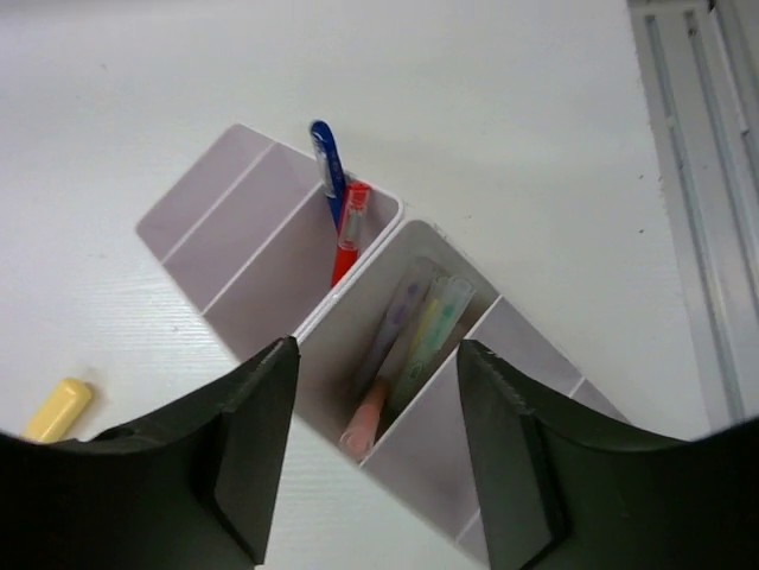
Q1. The gripper tips — how far from the red pen at [357, 192]?
[a] 83 millimeters
[b] 47 millimeters
[c] 27 millimeters
A1. [a] 83 millimeters

Q2. Which side would I find the blue pen at [323, 139] on relative to my fingers, left or right?
[a] left
[b] right
A2. [a] left

Q3. Please report the left/right offset of the yellow marker at [64, 404] from the gripper.
[a] left: 209 millimeters
[b] right: 209 millimeters
A3. [a] left: 209 millimeters

